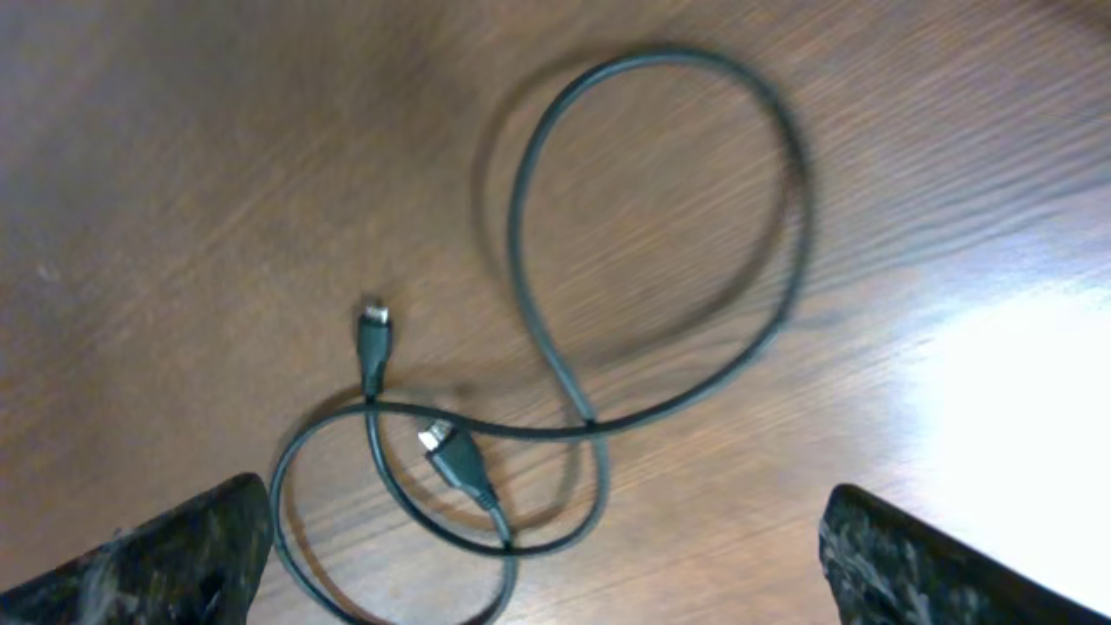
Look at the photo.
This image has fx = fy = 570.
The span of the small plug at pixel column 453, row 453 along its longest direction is 51 millimeters.
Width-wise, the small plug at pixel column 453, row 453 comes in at 24 millimeters.
